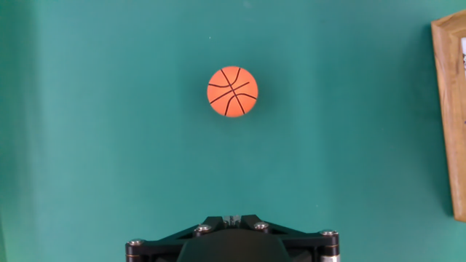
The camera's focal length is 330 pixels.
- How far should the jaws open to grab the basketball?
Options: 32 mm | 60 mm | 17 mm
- 60 mm
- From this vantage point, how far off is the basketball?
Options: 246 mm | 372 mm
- 372 mm
